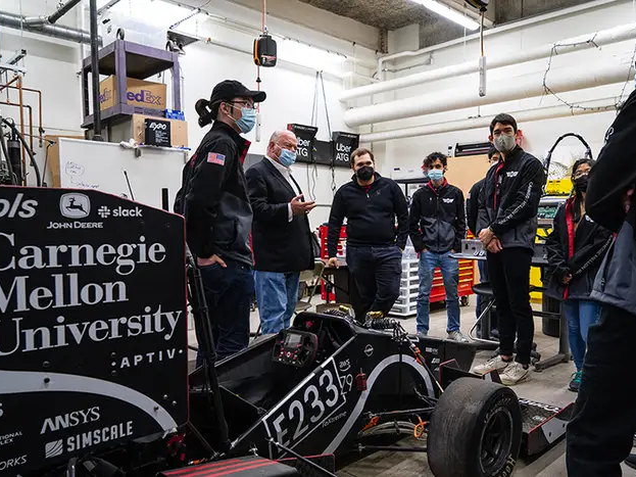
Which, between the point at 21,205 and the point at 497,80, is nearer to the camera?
the point at 21,205

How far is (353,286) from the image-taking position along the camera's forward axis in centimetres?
468

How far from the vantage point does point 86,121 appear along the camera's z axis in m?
5.02

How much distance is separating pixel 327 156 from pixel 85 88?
544cm

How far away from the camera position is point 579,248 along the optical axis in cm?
326

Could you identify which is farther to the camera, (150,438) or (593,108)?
(593,108)

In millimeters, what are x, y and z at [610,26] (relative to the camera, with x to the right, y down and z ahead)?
(4353, -3154, 7625)

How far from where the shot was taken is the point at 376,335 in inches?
88.0

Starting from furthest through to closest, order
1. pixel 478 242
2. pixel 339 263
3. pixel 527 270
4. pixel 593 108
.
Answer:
1. pixel 593 108
2. pixel 339 263
3. pixel 478 242
4. pixel 527 270

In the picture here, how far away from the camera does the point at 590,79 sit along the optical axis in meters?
6.93

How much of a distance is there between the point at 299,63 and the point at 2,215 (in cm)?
893

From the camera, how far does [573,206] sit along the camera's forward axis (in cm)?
333

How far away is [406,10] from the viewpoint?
9.70 m

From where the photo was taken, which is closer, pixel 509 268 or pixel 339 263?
pixel 509 268

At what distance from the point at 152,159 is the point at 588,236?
150 inches

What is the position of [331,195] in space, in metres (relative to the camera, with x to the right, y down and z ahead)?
(0.26, -0.83, 10.05)

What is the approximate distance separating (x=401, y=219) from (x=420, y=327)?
1028mm

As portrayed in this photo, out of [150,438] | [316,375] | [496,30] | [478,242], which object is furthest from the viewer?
[496,30]

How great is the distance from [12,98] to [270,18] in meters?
4.28

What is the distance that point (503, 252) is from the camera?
3.41 metres

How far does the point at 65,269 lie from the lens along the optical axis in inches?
45.5

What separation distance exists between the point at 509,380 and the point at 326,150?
698cm

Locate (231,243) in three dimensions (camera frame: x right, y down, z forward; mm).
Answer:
(-397, 23, 2397)
